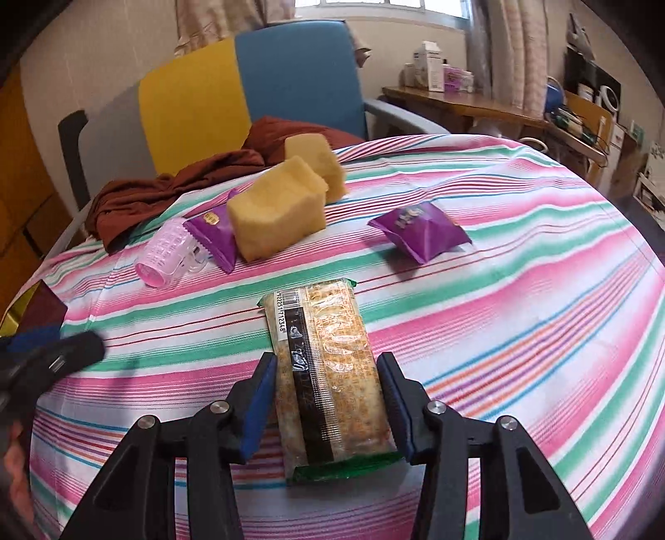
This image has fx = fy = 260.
**Is point <142, 301> more distant from the camera than 20 inches? Yes or no?**
no

**Which is the far one, point <516, 145> or point <277, 466>?**
point <516, 145>

**I need to know: is point <139, 366> over 3.7 inches from the camera? Yes or no?**
yes

**Estimate how far from the lens point <342, 379> is. Report lengths in inches. Number only.**
4.1

**Guess how far point <272, 82> is from the lens. Report lengths in inches. Number only.**
23.2

**Please determine how far apart point <342, 379> and point <426, 190> are. Report lengths in inches. Number only.**
8.3

**What is the distance between the camera and point <426, 190> (inches)? Number only.**
9.1

**What is the direct line distance between point <142, 301> and point <516, 145> (inches)? Number only.**
23.3

